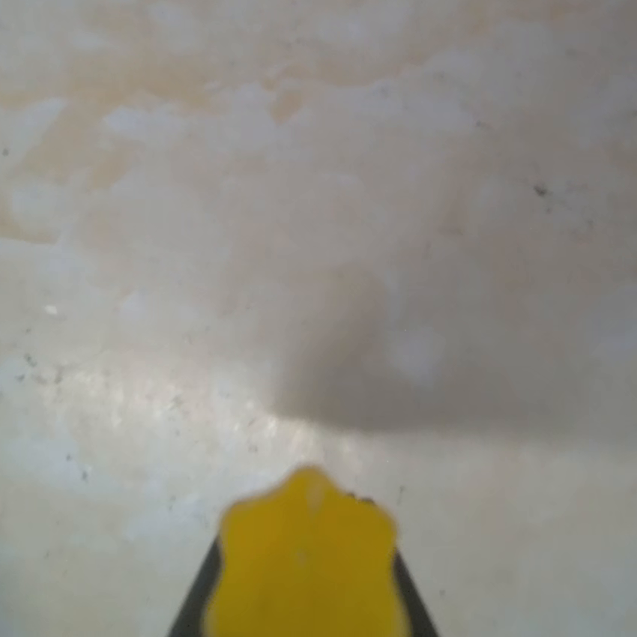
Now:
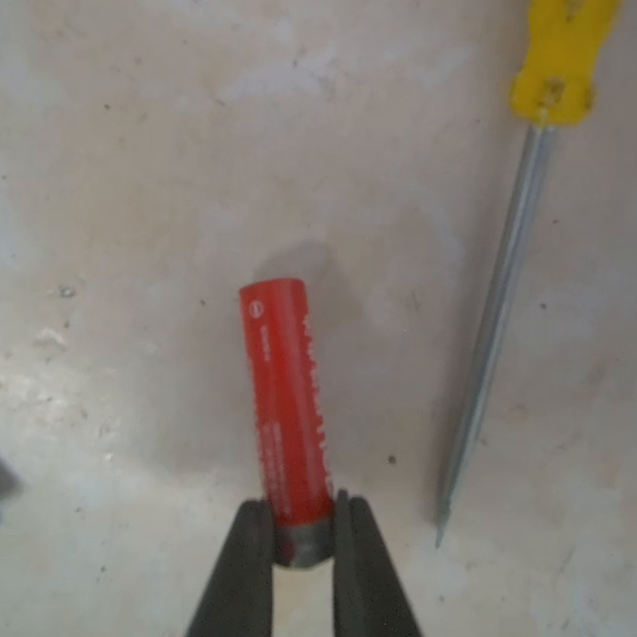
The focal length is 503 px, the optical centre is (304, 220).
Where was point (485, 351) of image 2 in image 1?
out of view
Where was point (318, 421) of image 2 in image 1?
out of view
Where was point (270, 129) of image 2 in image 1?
[166, 554]
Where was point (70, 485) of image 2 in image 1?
out of view
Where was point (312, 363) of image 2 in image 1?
out of view
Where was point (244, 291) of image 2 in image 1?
out of view
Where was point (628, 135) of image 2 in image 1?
[500, 515]
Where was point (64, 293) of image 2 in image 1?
out of view
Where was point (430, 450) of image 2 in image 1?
out of view
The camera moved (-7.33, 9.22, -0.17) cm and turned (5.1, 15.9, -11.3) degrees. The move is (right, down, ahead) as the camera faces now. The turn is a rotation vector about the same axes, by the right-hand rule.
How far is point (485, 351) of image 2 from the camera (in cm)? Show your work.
In image 1: out of view, so can't triangulate
Estimated depth ≈ 11.3 cm
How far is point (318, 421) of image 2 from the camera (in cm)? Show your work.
In image 1: out of view, so can't triangulate
Estimated depth ≈ 9.3 cm
